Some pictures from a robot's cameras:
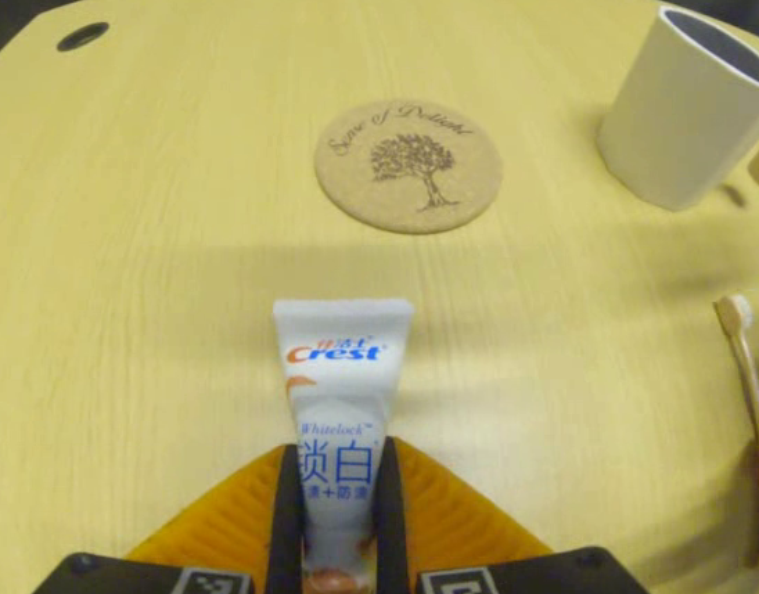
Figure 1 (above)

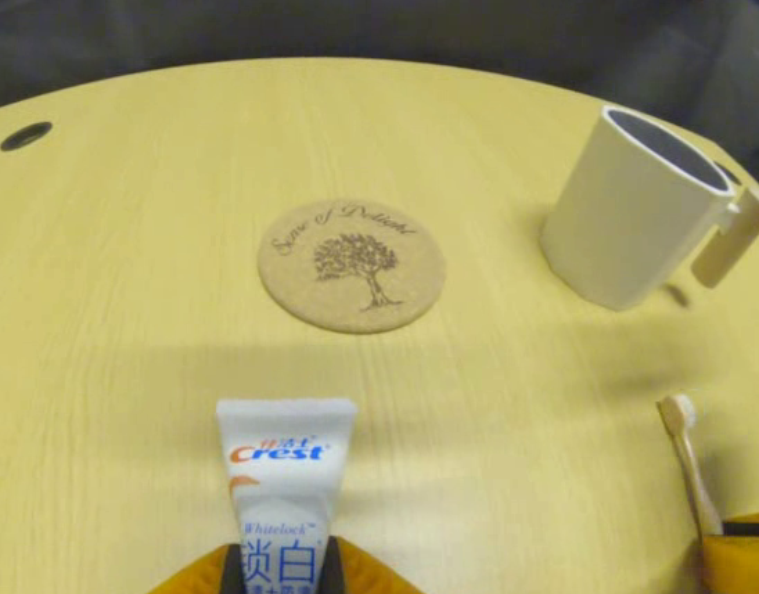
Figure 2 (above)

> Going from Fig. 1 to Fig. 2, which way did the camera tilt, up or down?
up
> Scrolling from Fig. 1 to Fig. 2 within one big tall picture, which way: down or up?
up
